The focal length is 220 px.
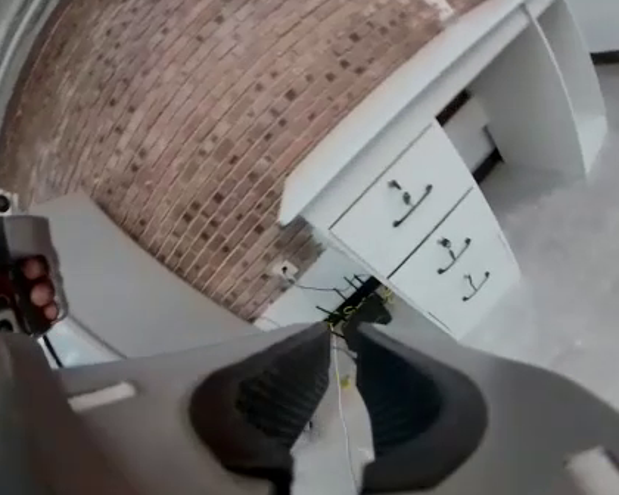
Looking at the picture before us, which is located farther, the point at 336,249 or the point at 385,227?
the point at 336,249

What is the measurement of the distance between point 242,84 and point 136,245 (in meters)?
0.89

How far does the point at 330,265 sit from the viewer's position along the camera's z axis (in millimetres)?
1136

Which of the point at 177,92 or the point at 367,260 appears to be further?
the point at 177,92

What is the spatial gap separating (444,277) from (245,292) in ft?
3.25

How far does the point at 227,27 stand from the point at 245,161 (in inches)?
23.61

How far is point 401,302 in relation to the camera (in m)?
0.99

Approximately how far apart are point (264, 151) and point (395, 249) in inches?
28.30

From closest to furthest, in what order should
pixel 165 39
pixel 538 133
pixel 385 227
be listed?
pixel 385 227, pixel 538 133, pixel 165 39

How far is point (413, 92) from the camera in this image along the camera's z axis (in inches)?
11.19

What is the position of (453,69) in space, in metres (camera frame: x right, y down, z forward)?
(0.302, -0.376, 0.321)

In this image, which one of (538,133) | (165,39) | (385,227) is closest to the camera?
(385,227)

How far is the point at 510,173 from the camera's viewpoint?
804mm

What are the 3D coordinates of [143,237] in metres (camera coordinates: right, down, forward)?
(-0.856, -0.025, 1.037)

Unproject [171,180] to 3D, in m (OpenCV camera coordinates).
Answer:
(-0.643, -0.287, 0.928)

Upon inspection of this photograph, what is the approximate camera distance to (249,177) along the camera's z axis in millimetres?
946

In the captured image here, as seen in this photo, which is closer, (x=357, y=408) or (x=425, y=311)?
(x=425, y=311)

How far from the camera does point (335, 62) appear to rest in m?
0.74

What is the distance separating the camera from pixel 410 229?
0.44m

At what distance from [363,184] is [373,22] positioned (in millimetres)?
902

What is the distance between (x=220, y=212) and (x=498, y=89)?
4.336ft

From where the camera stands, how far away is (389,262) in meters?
0.47

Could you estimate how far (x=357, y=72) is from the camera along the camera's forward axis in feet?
2.49
